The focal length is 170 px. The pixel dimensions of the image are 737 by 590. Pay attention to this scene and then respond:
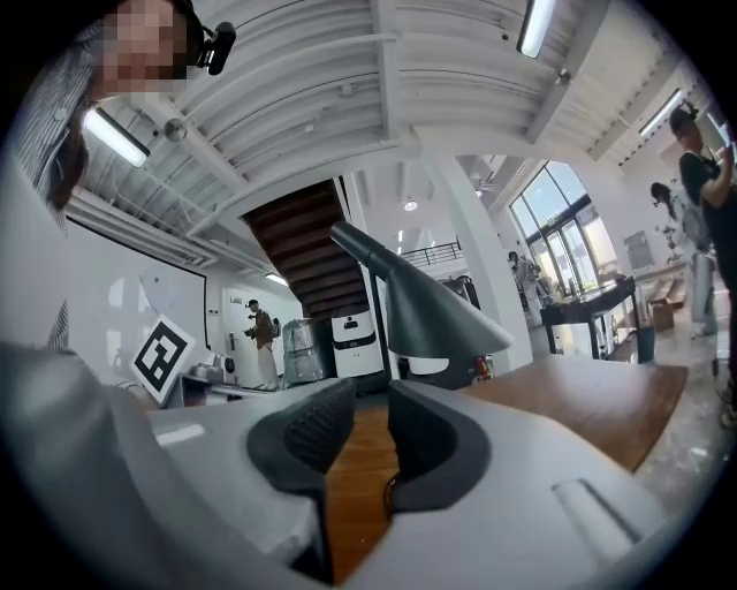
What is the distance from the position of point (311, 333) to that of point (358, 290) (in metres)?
1.172

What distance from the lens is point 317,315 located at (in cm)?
340.5

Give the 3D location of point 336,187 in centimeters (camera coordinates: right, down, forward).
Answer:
(-41.5, -135.1, 199.1)

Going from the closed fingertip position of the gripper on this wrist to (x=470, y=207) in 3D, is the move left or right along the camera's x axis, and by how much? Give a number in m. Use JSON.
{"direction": "right", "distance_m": 0.775}

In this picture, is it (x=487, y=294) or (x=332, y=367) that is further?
(x=332, y=367)

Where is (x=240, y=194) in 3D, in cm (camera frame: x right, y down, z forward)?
(-141.1, -108.8, 149.1)

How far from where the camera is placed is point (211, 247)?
2.022 meters

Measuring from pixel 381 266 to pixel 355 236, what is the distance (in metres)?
0.080

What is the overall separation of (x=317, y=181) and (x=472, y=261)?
169.9cm

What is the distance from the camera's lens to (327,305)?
328.1 cm

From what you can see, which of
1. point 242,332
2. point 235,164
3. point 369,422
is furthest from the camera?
point 242,332

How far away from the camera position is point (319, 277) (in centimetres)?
287.2

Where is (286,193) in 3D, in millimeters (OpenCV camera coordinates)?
(-922, -1117, 1667)

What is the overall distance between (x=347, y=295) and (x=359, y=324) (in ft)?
4.002

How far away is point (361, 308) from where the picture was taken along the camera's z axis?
2.112 m

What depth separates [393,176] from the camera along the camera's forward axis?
5156mm

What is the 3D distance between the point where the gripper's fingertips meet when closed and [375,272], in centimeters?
17.4

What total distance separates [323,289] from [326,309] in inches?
17.67

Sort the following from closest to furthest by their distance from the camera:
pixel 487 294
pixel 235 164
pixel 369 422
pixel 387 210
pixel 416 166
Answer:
pixel 369 422
pixel 487 294
pixel 235 164
pixel 416 166
pixel 387 210

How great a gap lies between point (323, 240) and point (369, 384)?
1958 millimetres

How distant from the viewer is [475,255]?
45.03 inches

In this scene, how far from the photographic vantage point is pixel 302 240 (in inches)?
90.94

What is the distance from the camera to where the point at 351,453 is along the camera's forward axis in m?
0.374

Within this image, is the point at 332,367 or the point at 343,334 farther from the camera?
the point at 332,367

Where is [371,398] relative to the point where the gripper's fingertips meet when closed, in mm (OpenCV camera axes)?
(27, 1134, 1707)

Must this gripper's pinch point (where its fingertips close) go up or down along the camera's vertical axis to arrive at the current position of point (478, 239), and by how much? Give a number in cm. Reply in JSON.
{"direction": "up", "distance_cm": 44.3}

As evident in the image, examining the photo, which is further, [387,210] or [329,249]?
[387,210]
